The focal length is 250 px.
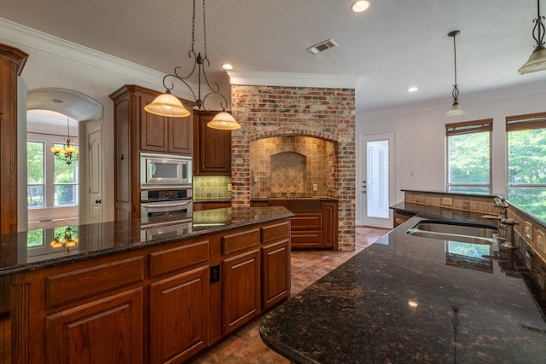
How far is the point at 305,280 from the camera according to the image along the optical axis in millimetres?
3072

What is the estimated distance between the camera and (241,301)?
1.95 metres

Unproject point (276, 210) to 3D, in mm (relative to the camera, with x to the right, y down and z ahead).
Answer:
(40, 300, 2590)

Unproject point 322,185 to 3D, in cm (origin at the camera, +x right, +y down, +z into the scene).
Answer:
(99, 7, 504)

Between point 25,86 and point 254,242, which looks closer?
point 254,242

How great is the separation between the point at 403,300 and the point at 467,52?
393 centimetres

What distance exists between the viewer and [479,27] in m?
2.77

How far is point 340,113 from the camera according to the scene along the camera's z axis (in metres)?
4.27

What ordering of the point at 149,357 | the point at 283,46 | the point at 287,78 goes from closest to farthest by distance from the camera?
the point at 149,357
the point at 283,46
the point at 287,78

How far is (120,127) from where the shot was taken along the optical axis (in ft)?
11.6

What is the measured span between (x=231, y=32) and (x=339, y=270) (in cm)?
291

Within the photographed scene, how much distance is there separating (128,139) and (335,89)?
327 centimetres

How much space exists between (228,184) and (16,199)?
2895mm

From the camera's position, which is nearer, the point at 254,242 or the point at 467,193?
the point at 254,242

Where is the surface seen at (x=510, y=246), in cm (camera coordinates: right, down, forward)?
(128, 35, 135)

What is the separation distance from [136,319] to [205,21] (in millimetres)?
2788

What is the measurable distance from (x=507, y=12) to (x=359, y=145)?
403 centimetres

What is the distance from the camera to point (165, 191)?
3.57 metres

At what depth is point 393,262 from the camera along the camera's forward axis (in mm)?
1143

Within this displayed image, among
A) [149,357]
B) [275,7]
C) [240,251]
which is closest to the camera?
[149,357]

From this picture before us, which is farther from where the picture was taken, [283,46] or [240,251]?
[283,46]

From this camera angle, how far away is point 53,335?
1093mm

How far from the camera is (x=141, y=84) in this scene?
394 centimetres
